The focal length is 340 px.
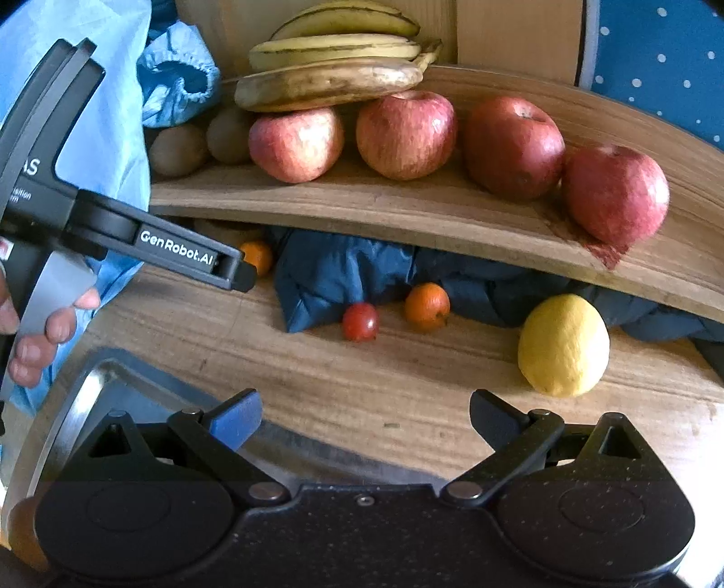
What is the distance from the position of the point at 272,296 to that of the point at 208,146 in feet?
0.47

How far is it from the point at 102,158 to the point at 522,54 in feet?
1.09

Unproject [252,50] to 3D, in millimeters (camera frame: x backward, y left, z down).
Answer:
(-184, 84, -191)

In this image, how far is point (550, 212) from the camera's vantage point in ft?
0.61

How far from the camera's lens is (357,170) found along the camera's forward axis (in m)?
0.23

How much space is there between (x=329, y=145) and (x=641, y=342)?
0.26m

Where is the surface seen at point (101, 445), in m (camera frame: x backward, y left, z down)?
(-0.063, 0.069, 0.035)

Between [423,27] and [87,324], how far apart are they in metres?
0.39

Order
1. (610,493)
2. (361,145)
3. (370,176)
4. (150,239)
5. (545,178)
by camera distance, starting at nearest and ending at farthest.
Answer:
(610,493) → (150,239) → (545,178) → (361,145) → (370,176)

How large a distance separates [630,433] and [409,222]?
0.511 ft

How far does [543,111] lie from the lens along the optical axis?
0.546 ft

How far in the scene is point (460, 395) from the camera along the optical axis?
0.19 m

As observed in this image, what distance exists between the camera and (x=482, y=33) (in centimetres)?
16.6

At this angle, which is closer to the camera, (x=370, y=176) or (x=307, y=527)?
(x=307, y=527)

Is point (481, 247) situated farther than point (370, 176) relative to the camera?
No

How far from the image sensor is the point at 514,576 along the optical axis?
34 millimetres

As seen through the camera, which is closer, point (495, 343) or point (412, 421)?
point (412, 421)

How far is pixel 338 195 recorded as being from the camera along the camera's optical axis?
211 millimetres

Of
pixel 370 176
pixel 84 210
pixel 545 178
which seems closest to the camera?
pixel 84 210

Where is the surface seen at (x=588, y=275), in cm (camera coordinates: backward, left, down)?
(-16.3, -12.5, -2.1)

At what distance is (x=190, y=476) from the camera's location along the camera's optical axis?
0.06 m

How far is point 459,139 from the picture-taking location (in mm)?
194

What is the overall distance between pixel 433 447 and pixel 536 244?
0.13m
